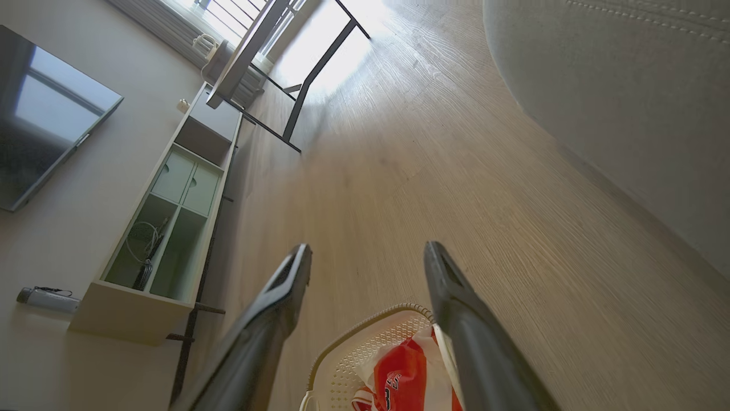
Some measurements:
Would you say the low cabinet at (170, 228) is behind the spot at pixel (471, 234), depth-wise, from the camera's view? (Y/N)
Y
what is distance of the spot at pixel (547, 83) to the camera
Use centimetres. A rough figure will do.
30
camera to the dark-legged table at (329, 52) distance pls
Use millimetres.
1440
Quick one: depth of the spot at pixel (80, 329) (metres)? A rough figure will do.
1.13
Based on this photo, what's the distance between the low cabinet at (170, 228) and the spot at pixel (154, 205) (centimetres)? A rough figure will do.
17
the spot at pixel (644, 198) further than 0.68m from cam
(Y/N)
N
